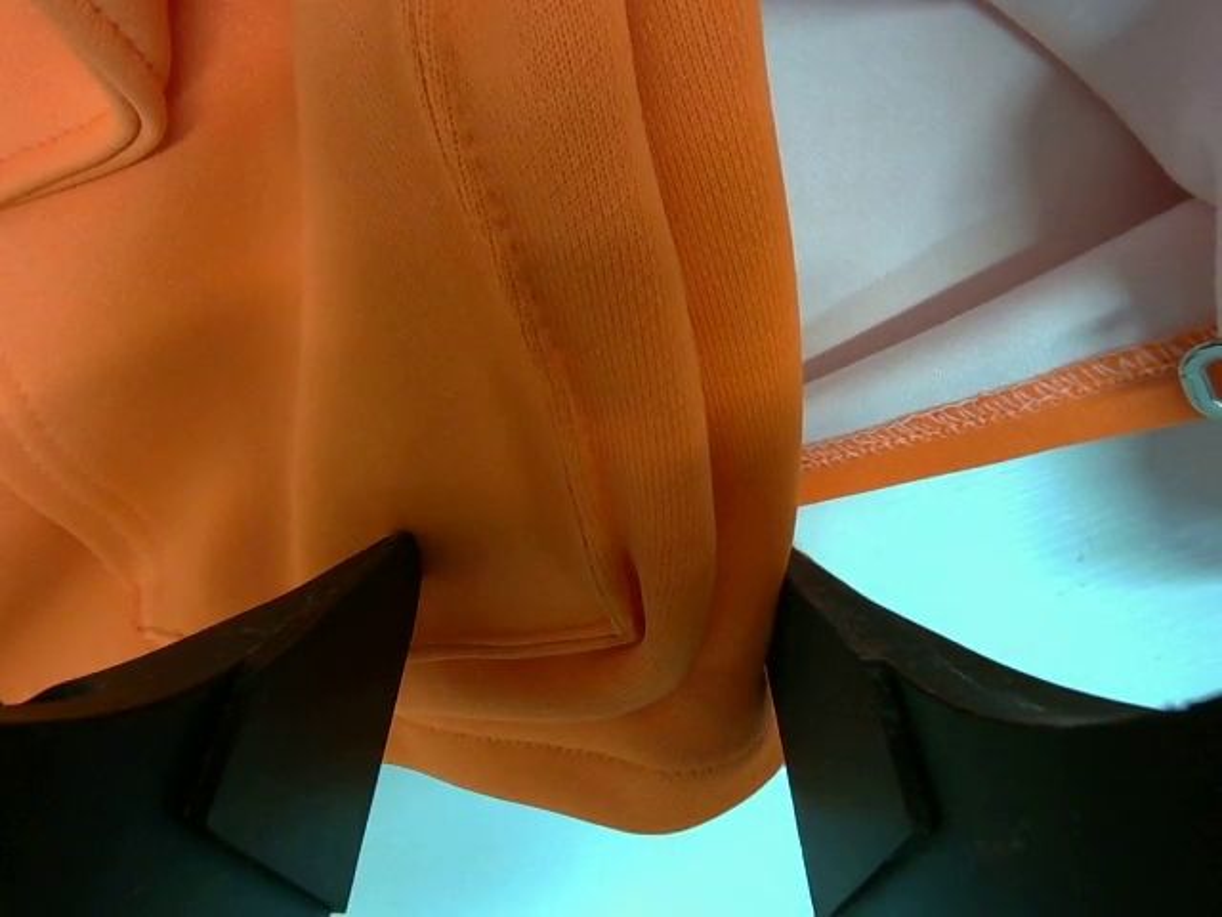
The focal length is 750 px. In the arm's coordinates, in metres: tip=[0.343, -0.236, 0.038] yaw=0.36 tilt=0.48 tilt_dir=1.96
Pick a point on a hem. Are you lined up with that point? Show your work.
Hem: pixel (573, 497)
Spot straight below the gripper: (584, 552)
Gap right in the picture ≈ 0.001 m
Gap up in the picture ≈ 0.024 m
Picture right, in the arm's axes = (cos(yaw), sin(yaw)) = (cos(0.36), sin(0.36)) = (0.936, 0.352)
Picture up, in the arm's axes = (-sin(yaw), cos(yaw)) = (-0.352, 0.936)
Move = gap right · picture right + gap up · picture up = 0.001 · (0.936, 0.352) + 0.024 · (-0.352, 0.936) = (-0.008, 0.023) m
Goal = tip + move = (0.343, -0.236) + (-0.008, 0.023) = (0.335, -0.213) m
Distance to move = √((-0.008)² + 0.023²) = 0.024 m
Lined up (within 0.02 m)? 0.024 ≥ 0.02, so no
